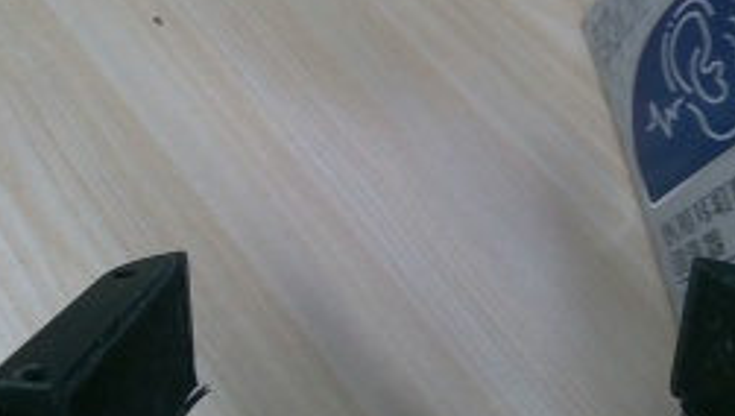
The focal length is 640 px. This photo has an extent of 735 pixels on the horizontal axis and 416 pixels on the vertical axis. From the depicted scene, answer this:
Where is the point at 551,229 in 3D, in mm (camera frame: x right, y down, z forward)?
(53, 6, 183)

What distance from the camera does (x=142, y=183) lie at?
0.581ft

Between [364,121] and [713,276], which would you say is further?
[364,121]

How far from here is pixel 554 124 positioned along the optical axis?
0.641 ft

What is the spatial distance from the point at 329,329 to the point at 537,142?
8.4cm

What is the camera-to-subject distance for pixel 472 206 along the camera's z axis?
0.18 meters

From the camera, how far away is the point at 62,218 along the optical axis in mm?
172

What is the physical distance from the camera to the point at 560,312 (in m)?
0.17

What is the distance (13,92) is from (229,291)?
0.09 meters

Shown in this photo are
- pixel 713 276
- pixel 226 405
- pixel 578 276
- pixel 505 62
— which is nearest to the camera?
pixel 713 276

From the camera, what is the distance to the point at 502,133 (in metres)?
0.19

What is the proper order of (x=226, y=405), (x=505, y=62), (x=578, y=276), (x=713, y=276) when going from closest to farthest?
(x=713, y=276) < (x=226, y=405) < (x=578, y=276) < (x=505, y=62)

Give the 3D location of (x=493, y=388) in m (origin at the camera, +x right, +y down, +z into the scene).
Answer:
(0.033, 0.048, 0.166)

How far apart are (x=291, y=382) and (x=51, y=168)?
8.9 cm

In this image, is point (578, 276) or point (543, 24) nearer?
point (578, 276)

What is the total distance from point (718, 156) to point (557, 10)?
3.23 inches

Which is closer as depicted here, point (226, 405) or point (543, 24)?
point (226, 405)

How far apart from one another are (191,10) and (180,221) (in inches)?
2.68

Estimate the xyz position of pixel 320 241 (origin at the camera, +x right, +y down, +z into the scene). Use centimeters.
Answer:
(-1.3, 0.9, 17.6)

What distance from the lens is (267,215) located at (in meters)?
0.18

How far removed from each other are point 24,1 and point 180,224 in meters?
0.09

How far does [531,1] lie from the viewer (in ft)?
0.69

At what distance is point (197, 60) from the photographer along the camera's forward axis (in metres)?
0.19
